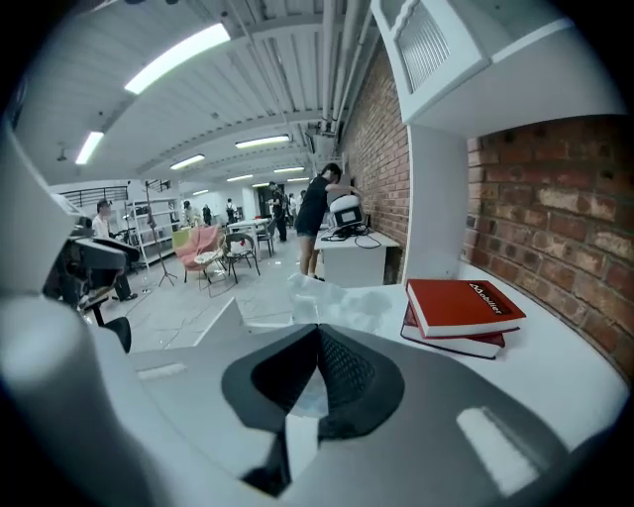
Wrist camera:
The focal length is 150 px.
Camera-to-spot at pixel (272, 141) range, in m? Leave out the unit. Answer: 2.704
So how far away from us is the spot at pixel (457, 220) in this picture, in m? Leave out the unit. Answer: 0.383
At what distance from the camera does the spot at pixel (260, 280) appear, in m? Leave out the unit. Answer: 2.103
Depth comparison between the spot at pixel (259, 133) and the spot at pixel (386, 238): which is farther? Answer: spot at pixel (259, 133)
